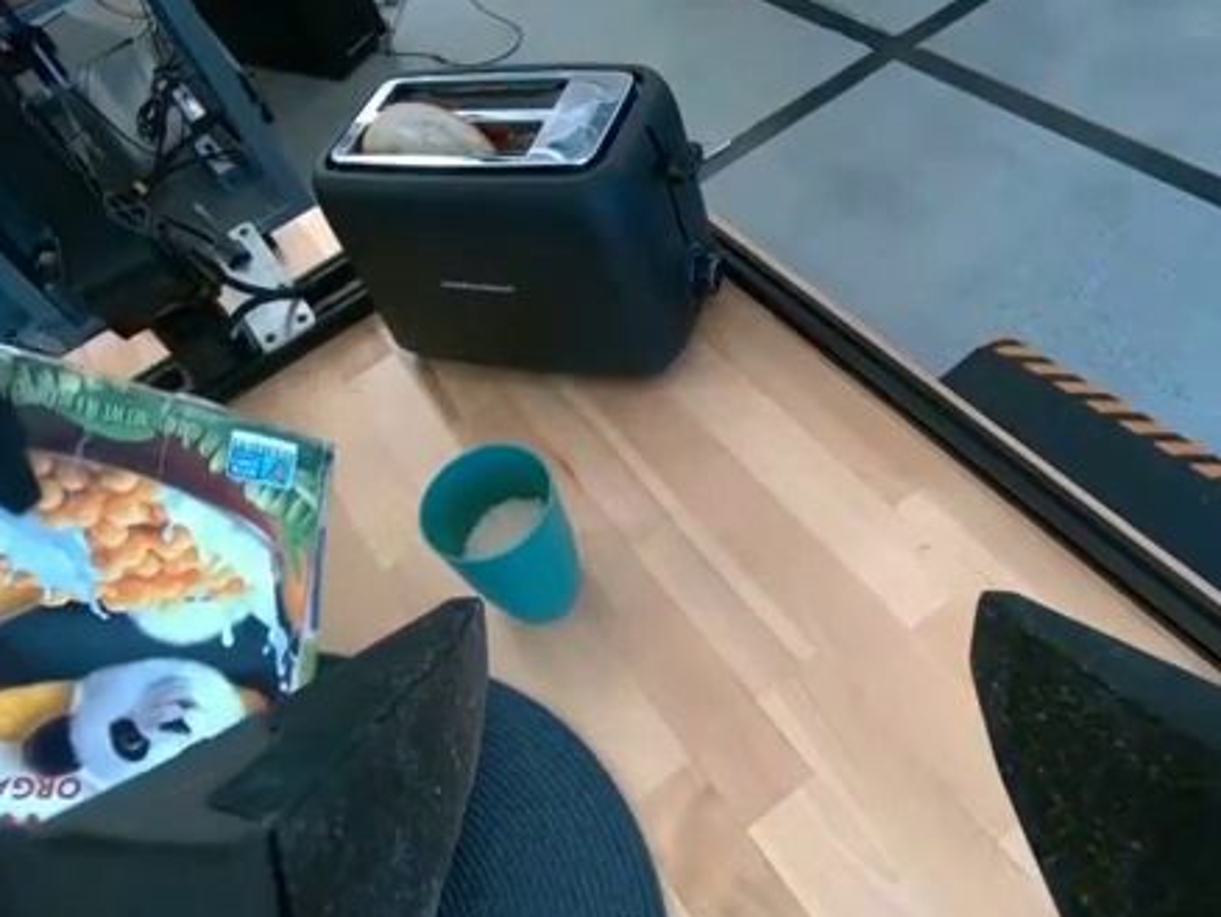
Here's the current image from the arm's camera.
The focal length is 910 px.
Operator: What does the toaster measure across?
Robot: 0.254 m.
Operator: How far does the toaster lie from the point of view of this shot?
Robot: 0.552 m.
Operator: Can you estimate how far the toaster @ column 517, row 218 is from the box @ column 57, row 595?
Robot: 0.336 m.
